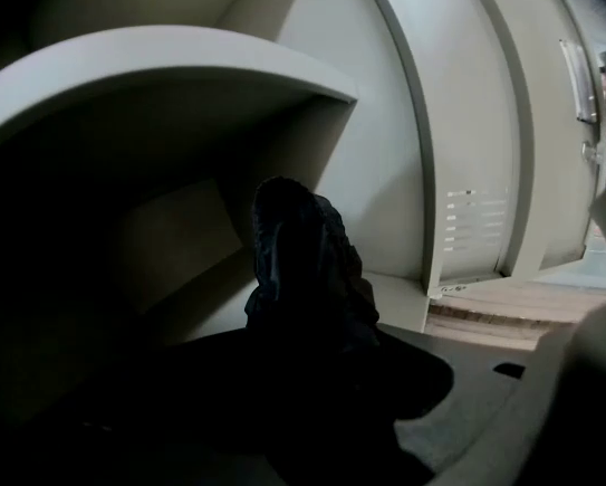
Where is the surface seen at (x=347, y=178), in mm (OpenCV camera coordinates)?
(44, -65, 159)

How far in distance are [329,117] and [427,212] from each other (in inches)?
4.96

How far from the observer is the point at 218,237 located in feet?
1.185

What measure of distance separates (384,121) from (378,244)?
0.388 feet

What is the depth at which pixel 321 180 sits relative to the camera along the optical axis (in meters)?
0.179

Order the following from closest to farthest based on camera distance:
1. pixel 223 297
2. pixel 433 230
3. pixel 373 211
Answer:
pixel 433 230, pixel 373 211, pixel 223 297

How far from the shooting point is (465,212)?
0.343 ft

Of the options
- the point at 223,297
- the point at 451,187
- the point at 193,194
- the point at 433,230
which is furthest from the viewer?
the point at 193,194

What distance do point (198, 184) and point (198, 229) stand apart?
0.098 metres

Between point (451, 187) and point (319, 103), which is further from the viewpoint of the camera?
point (319, 103)

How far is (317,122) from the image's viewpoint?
5.82 inches

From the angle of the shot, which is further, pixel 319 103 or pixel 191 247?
pixel 191 247

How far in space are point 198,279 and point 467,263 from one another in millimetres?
425

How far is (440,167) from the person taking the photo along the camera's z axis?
9.3 cm

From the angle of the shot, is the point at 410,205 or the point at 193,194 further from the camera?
the point at 193,194

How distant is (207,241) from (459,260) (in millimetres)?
420

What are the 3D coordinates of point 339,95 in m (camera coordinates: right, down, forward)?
(0.028, -0.119, 0.108)

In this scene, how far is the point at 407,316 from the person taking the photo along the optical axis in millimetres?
125

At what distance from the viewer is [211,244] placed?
0.351m

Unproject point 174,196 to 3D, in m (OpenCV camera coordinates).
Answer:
(-0.263, -0.096, 0.294)

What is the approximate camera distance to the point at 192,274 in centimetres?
32.4

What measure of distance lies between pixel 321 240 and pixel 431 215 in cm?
10.2

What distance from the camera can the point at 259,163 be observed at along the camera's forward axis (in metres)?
0.233
